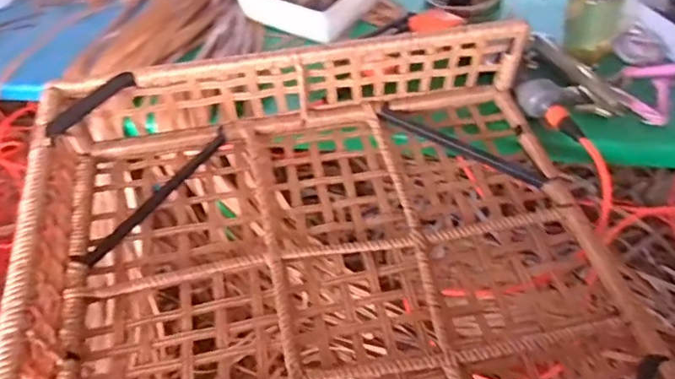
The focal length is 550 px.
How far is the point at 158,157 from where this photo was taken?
754mm

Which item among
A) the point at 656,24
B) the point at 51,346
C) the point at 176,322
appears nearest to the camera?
the point at 51,346

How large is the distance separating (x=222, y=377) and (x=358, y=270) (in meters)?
0.201

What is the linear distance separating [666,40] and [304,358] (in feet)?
2.542

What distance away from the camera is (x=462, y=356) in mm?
574

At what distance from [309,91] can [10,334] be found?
47.7 cm

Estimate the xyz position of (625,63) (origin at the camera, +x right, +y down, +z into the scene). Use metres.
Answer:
(0.482, -0.210, 0.927)

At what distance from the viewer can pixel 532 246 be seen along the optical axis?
680 mm

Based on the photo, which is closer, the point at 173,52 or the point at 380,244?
the point at 380,244

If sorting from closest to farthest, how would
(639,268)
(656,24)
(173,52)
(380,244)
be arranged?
(380,244) → (656,24) → (173,52) → (639,268)

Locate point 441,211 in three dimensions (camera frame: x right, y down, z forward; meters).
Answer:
(0.138, 0.030, 0.727)

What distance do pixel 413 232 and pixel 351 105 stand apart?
236 mm

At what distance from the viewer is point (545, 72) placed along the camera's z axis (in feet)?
2.926

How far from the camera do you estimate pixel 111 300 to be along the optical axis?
2.039ft

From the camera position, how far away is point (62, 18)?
4.307 feet

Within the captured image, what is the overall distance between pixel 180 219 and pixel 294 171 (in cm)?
16.8

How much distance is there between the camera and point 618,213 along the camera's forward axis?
1.312 meters

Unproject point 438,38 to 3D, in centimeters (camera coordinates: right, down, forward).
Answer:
(13.6, -20.4, 74.5)

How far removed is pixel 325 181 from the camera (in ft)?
2.453

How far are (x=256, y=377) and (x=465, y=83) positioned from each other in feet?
1.760

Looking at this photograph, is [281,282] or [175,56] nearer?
[281,282]

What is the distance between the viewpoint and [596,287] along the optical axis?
646mm

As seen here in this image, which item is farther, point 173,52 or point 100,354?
point 173,52
